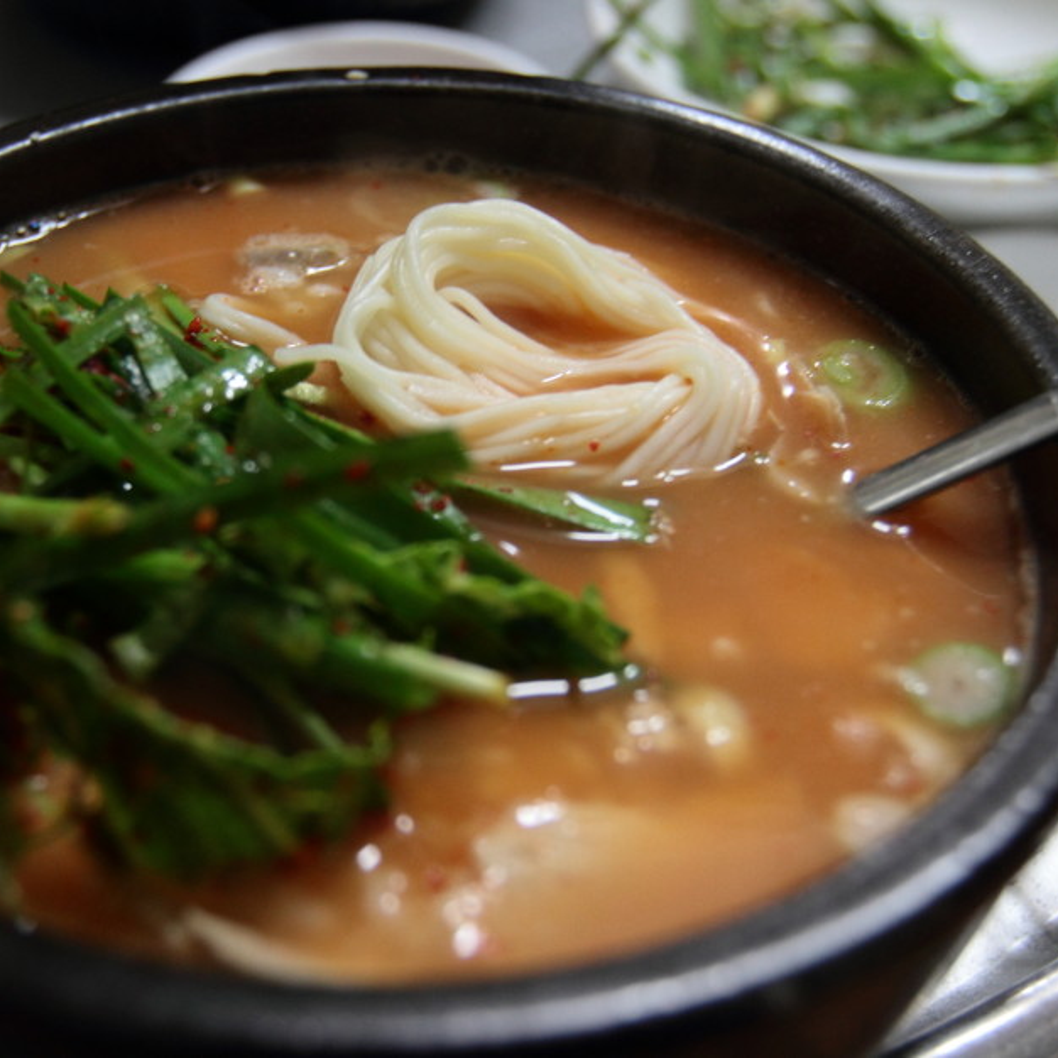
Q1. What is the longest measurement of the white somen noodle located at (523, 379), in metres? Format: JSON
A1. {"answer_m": 0.053}

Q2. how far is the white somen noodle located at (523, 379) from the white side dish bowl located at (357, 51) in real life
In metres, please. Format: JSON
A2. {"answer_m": 0.173}

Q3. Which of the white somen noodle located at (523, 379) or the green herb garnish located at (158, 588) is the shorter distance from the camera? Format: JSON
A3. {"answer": "green herb garnish"}

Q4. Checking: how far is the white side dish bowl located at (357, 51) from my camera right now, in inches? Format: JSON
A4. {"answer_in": 15.2}

